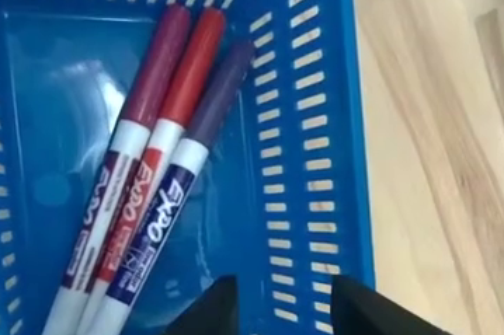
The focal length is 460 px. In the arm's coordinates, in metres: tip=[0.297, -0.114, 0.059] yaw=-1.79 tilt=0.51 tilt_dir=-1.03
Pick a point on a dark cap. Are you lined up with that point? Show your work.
Dark cap: at (222, 90)
Spot straight below the gripper: (199, 257)
Error right in the image ≈ 0.005 m
Error up in the image ≈ 0.062 m
Image right, in the arm's axes = (cos(yaw), sin(yaw)) = (cos(-1.79), sin(-1.79)) = (-0.217, -0.976)
Image up, in the arm's axes = (-sin(yaw), cos(yaw)) = (0.976, -0.217)
Move = error right × image right + error up × image up = 0.005 × (-0.217, -0.976) + 0.062 × (0.976, -0.217) = (0.059, -0.018) m
New position = tip + move = (0.297, -0.114) + (0.059, -0.018) = (0.356, -0.132) m
Length of the move = √(0.059² + (-0.018)²) = 0.062 m
Lined up (within 0.02 m)? 0.062 ≥ 0.02, so no
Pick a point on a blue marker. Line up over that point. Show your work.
Blue marker: at (191, 153)
Spot straight below the gripper: (199, 257)
Error right in the image ≈ -0.008 m
Error up in the image ≈ 0.038 m
Image right, in the arm's axes = (cos(yaw), sin(yaw)) = (cos(-1.79), sin(-1.79)) = (-0.217, -0.976)
Image up, in the arm's axes = (-sin(yaw), cos(yaw)) = (0.976, -0.217)
Move = error right × image right + error up × image up = -0.008 × (-0.217, -0.976) + 0.038 × (0.976, -0.217) = (0.039, 0.000) m
New position = tip + move = (0.297, -0.114) + (0.039, 0.000) = (0.336, -0.114) m
Length of the move = √(0.039² + 0.000²) = 0.039 m
Lined up before moving (within 0.02 m)? 0.039 ≥ 0.02, so no
